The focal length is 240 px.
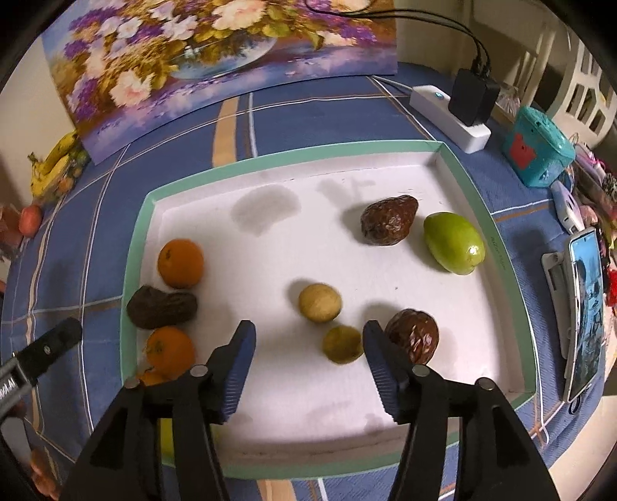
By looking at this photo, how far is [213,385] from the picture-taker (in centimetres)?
6.9

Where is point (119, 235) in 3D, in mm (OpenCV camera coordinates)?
(-211, -33, 204)

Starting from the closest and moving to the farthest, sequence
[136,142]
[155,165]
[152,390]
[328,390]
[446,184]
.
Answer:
[152,390] → [328,390] → [446,184] → [155,165] → [136,142]

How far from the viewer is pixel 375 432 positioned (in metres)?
0.120

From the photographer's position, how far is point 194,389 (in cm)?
6.3

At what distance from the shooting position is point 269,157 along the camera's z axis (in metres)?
0.181

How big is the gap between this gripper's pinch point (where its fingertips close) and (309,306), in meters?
0.015

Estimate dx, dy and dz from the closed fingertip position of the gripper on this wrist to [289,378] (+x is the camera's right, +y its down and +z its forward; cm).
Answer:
(-1.2, 3.7, 1.1)

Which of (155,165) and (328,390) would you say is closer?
(328,390)

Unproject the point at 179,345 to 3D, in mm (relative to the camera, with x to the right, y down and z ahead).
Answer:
(-83, 53, 132)

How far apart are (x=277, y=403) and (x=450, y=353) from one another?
122mm

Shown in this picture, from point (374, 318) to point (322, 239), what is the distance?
70 mm

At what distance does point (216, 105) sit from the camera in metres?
0.286

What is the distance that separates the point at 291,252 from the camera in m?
0.174

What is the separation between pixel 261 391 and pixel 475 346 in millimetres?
154

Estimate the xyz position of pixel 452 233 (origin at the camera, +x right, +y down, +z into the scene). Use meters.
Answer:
(0.096, -0.021, 0.135)

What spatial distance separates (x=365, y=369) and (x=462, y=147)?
0.261 m

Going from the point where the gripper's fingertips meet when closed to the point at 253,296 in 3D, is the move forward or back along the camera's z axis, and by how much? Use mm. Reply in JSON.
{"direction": "forward", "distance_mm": 34}

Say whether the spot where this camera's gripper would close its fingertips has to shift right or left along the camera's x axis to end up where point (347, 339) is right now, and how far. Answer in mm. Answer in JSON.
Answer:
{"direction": "right", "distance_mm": 22}

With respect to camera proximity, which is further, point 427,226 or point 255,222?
point 255,222

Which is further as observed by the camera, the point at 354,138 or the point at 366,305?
the point at 354,138

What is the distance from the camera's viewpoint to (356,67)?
0.901ft

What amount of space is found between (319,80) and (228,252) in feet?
1.010

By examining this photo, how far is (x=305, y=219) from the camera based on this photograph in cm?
18.4

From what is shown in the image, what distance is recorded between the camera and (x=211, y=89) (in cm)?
26.7

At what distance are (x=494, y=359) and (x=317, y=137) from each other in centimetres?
26.1

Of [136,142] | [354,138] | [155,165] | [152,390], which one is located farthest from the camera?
[136,142]
